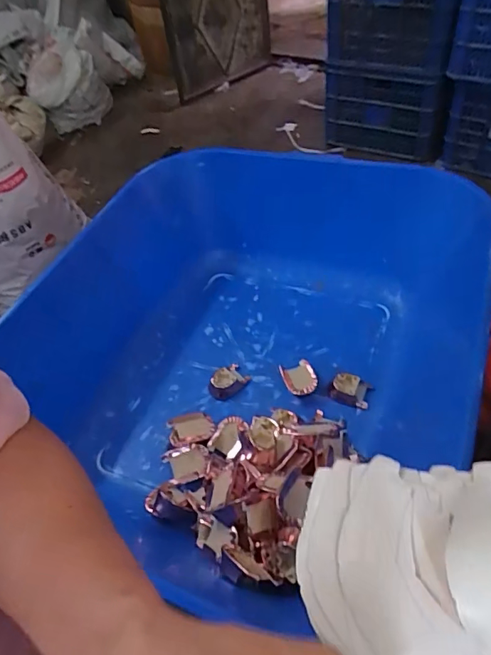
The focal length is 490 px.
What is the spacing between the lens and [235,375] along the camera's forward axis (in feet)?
2.169

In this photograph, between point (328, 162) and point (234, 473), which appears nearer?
point (234, 473)

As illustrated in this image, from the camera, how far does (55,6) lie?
2252 mm

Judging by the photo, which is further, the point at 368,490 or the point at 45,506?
the point at 368,490

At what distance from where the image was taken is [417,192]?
692 mm

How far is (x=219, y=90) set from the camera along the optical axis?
2.106 m

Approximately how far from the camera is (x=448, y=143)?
1.753m

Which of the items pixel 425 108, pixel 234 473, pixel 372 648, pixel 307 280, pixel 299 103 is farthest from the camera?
pixel 299 103

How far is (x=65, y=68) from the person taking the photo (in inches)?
78.07

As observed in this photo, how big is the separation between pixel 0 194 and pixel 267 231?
2.484 feet

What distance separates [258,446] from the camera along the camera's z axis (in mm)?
522

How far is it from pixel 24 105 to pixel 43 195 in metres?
0.972

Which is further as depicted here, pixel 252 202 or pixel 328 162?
pixel 252 202

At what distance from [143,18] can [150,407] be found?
2.066 metres

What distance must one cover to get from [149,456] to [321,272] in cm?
39.5

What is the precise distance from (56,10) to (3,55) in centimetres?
40.7

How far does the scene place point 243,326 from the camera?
0.734 meters

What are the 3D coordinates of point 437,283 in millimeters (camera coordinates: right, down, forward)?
(265, -61, 670)

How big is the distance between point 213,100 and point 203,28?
0.955ft

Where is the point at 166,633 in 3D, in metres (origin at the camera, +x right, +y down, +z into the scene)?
(-0.031, 0.120, 0.190)

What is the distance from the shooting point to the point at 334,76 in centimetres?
175.7

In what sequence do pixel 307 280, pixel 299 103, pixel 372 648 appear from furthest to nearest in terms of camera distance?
pixel 299 103 > pixel 307 280 > pixel 372 648

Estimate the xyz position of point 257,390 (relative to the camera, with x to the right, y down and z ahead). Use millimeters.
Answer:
(17, 86, 663)
